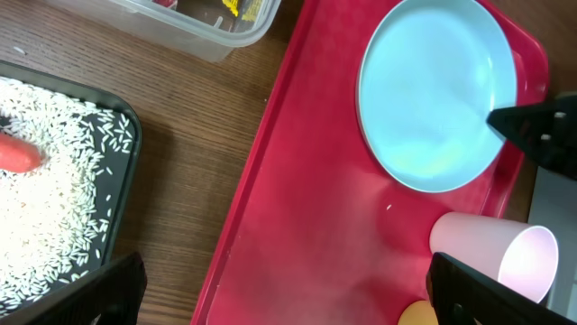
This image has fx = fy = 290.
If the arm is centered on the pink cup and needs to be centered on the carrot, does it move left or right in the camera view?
Left
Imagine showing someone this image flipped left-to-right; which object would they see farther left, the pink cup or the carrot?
The pink cup
